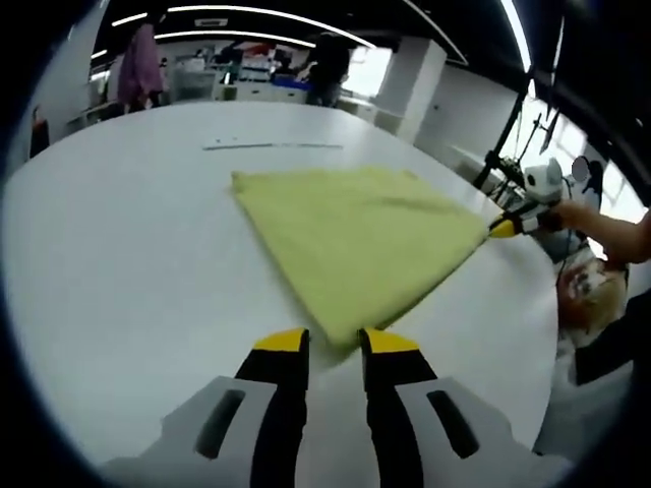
What's the spatial distance between pixel <469, 124> and pixel <288, 349>?
Options: 5339 millimeters | 3653 millimeters
=> 5339 millimeters
Estimate how far from the lens pixel <482, 106> is.
Options: 3256 millimeters | 9190 millimeters | 1938 millimeters | 5470 millimeters
=> 3256 millimeters
checking depth order, pixel <501, 250> or pixel <469, 124> nearer the camera?
Options: pixel <469, 124> | pixel <501, 250>
=> pixel <501, 250>
Tell me the distance from the viewpoint to pixel <176, 367>.
Options: 80 millimeters | 40 millimeters
=> 80 millimeters
Pixel <428, 146> vs pixel <288, 349>, which is nearer the lens?
Options: pixel <288, 349> | pixel <428, 146>
=> pixel <288, 349>
Estimate the real-world distance between pixel <176, 367> and pixel <501, 250>.
Options: 460 millimeters | 673 millimeters
=> 460 millimeters
